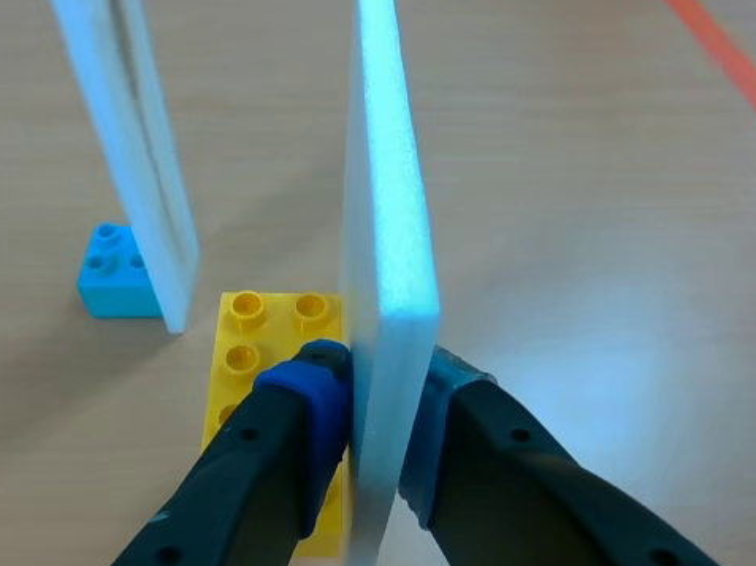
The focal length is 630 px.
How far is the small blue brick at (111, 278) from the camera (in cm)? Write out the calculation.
True size ≈ 3.3 cm
Edge pixels: (93, 230), (127, 318)
Size in pixels = sqrt((127 - 93)^2 + (318 - 230)^2) = 94 px
Distance from the camera = focal length * true size / size in pixels = 630 * 3.3 / 94 = 22.1 cm
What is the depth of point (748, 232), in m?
0.257
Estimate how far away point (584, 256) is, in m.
0.249
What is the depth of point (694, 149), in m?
0.287
